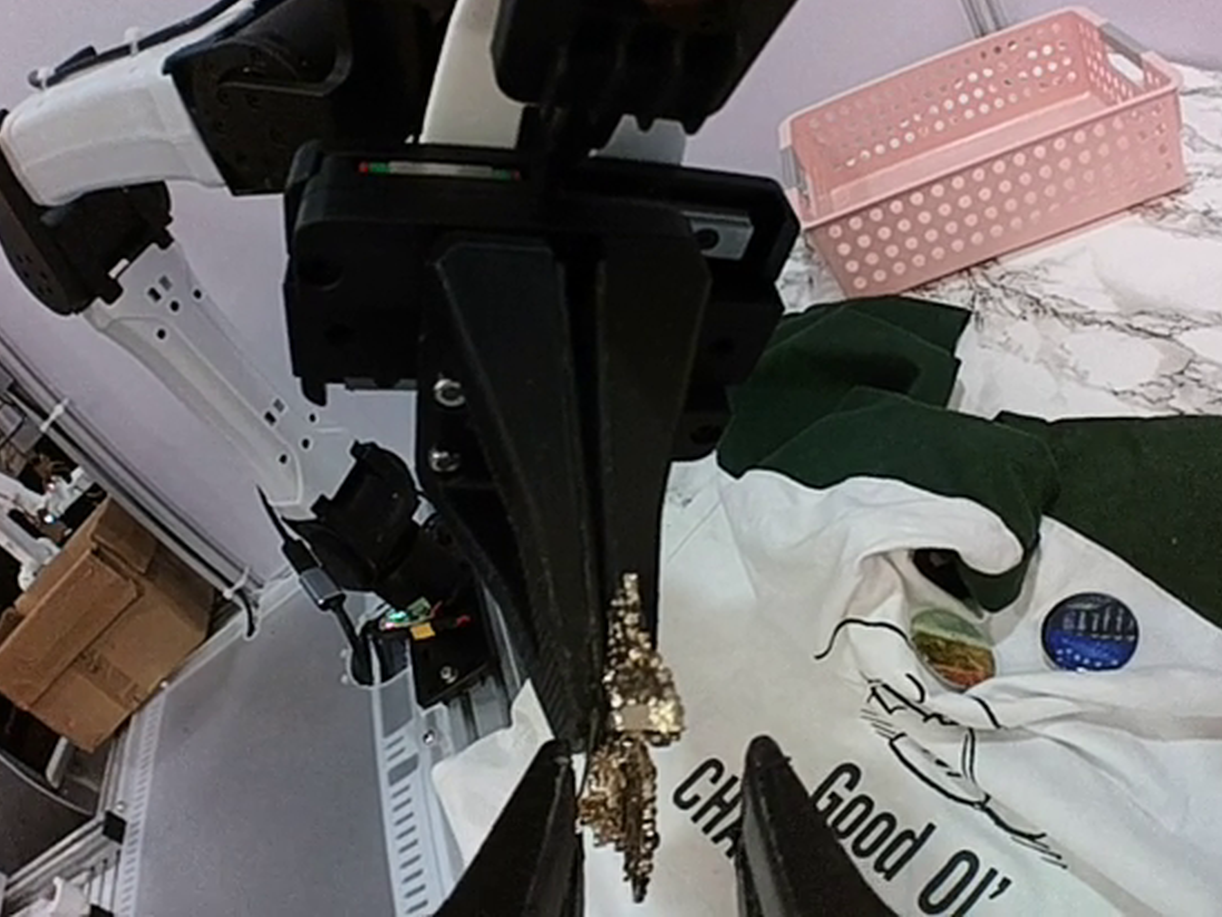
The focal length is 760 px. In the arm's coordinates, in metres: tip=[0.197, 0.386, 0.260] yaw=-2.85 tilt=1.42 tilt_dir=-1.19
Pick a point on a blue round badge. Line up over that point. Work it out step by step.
Blue round badge: pixel (1093, 628)
Where the gripper would land: (656, 770)
Error right in the picture ~ 0.088 m
Error up in the picture ~ 0.117 m
Picture right, in the arm's axes = (cos(yaw), sin(yaw)) = (cos(-2.85), sin(-2.85)) = (-0.958, -0.287)
Picture up, in the arm's axes = (-sin(yaw), cos(yaw)) = (0.287, -0.958)
Move = error right * picture right + error up * picture up = 0.088 * (-0.958, -0.287) + 0.117 * (0.287, -0.958) = (-0.051, -0.137) m
Goal = tip + move = (0.197, 0.386) + (-0.051, -0.137) = (0.146, 0.249) m
Length of the move = sqrt((-0.051)**2 + (-0.137)**2) = 0.146 m
Lined up to begin with (within 0.02 m)? 0.146 >= 0.02, so no
